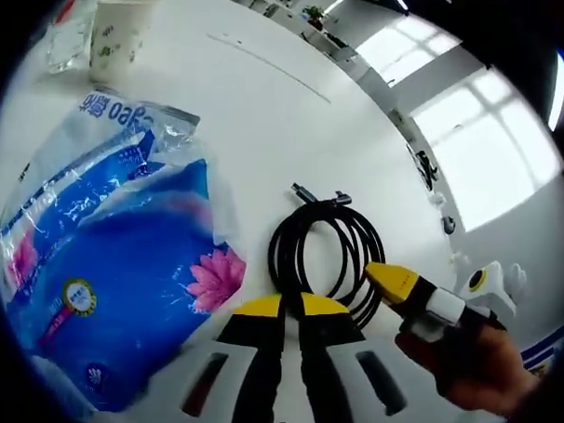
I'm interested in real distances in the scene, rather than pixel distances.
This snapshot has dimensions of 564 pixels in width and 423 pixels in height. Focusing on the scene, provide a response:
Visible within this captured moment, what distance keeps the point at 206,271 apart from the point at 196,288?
10 mm

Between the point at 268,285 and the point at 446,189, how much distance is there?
2332mm

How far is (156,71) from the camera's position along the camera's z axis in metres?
0.13

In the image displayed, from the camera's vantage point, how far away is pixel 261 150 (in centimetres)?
17.7

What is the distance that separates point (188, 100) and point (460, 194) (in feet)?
7.95

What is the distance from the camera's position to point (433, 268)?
45.5cm

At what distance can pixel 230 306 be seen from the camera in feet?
0.35

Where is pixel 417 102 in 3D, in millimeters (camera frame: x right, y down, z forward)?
(1799, -1471, 1874)

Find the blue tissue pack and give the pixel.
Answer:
(118, 266)

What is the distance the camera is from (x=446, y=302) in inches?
3.70

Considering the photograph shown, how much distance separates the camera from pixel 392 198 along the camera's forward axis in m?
0.37

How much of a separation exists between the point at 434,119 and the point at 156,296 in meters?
2.86

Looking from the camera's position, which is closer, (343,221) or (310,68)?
(343,221)

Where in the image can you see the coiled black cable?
(328, 252)

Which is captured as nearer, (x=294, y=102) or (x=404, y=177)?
(x=294, y=102)

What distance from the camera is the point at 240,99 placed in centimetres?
18.8

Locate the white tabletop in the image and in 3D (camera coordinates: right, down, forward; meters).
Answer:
(267,108), at (-0.018, -0.123, 0.212)

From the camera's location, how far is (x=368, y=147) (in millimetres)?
396

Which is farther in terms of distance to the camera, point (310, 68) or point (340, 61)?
point (340, 61)

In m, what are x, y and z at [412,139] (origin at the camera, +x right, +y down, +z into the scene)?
(1.629, -0.902, 1.951)
